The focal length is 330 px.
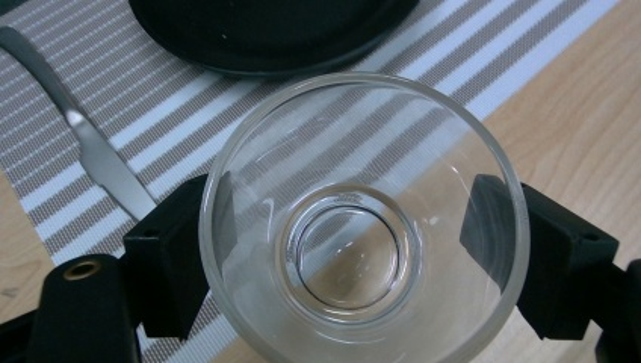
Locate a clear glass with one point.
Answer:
[362, 220]

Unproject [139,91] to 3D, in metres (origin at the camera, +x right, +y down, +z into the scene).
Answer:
(-0.124, -0.062, 0.224)

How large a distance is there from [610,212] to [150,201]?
0.263m

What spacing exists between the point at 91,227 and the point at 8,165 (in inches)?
3.06

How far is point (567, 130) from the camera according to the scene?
0.649 ft

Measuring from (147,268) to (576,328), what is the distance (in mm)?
93

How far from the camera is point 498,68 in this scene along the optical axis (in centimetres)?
21.3

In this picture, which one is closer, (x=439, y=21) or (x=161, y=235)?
(x=161, y=235)

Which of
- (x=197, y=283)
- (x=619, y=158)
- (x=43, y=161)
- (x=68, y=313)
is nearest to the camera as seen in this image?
(x=68, y=313)

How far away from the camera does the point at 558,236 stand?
69 mm

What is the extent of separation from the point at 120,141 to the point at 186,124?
0.146ft

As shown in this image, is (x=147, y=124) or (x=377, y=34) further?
(x=147, y=124)

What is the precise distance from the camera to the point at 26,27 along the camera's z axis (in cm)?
24.8

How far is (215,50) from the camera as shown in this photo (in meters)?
0.209

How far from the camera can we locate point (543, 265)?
0.240 ft

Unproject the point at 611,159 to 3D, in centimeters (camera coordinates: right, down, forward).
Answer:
(17.1, -1.3, 19.1)

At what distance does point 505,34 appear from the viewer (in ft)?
0.726

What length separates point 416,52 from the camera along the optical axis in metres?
0.220
